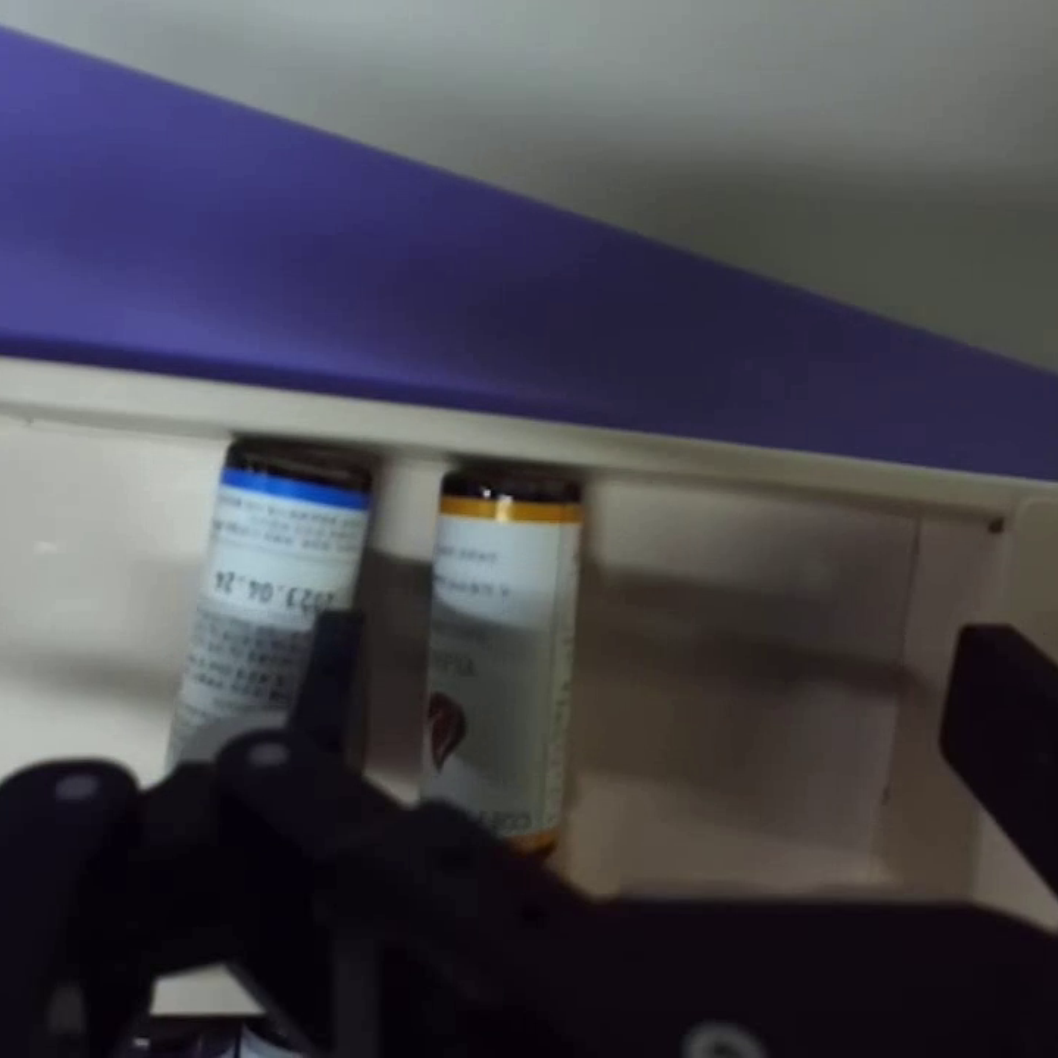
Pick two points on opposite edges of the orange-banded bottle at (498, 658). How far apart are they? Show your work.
Physical span ≈ 2.3 cm
Edges: (428, 654), (572, 663)
Apparent span = √((572 - 428)² + (663 - 654)²) = 144 px
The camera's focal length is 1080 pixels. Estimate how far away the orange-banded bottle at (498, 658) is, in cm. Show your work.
Depth = focal length × physical span / apparent span = 1080 × 2.3 / 144 = 17.2 cm
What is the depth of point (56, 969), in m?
0.084
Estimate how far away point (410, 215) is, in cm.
18.6
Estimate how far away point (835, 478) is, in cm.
17.5
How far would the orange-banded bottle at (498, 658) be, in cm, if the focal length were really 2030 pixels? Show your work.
Depth = focal length × physical span / apparent span = 2030 × 2.3 / 144 = 32.4 cm
